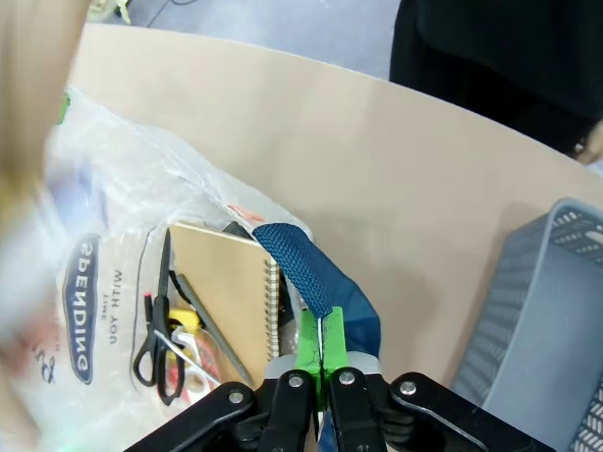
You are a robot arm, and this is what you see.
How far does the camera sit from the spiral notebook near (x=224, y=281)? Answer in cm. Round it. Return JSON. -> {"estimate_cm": 33}
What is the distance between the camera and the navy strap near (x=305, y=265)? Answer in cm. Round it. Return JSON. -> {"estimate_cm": 13}
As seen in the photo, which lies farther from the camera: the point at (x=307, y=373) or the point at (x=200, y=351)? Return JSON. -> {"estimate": "point at (x=200, y=351)"}
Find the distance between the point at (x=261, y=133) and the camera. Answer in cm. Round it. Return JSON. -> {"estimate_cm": 41}
